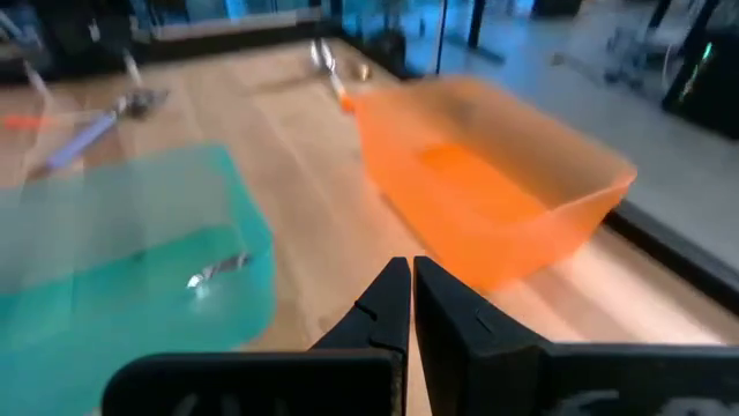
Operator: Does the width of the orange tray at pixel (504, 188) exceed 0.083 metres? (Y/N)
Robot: Y
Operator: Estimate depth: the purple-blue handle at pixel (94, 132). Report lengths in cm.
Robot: Somewhere near 38.6 centimetres.
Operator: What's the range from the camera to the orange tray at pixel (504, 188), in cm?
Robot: Close to 33.0 centimetres.
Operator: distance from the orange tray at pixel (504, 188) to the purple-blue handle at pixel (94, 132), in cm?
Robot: Roughly 41.4 centimetres in a straight line.
